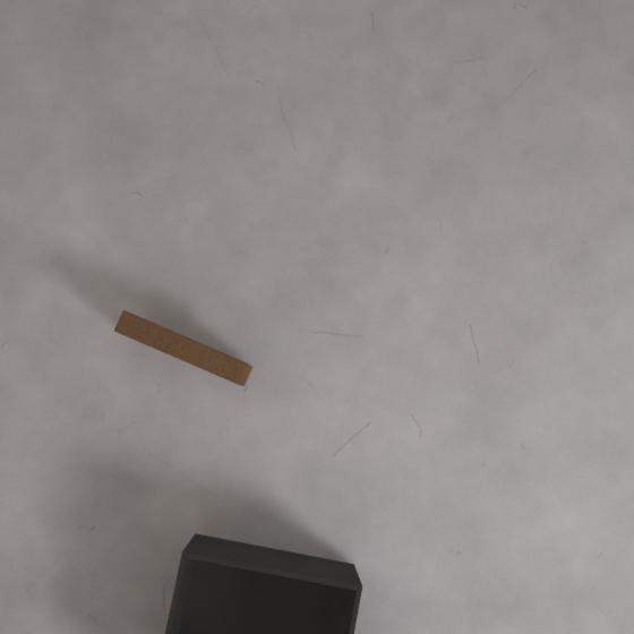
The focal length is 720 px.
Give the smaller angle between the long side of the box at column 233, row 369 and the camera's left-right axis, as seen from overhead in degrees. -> 23 degrees
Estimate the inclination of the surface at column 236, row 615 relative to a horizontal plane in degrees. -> 0 degrees
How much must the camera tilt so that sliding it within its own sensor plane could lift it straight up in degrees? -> 83 degrees
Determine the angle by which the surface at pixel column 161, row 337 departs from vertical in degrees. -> 90 degrees
